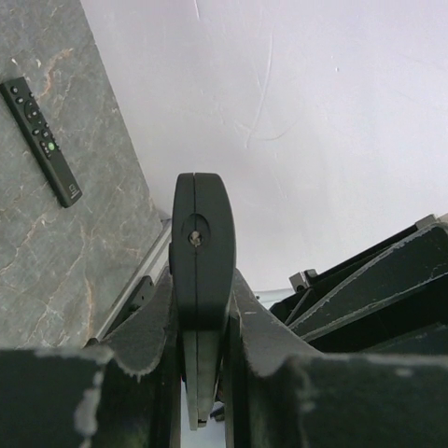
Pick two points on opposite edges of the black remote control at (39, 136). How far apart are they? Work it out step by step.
Real span ≈ 15.1 cm
Edges: (10, 80), (74, 203)
Apparent span = √((74 - 10)² + (203 - 80)²) = 139 px
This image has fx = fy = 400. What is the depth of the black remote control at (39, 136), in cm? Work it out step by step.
Depth = focal length · real span / apparent span = 400 · 15.1 / 139 = 43.5 cm
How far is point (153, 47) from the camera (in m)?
0.707
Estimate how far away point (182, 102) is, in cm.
73.8
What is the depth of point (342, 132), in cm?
71.5
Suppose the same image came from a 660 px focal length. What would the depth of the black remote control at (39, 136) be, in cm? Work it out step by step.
Depth = focal length · real span / apparent span = 660 · 15.1 / 139 = 71.7 cm
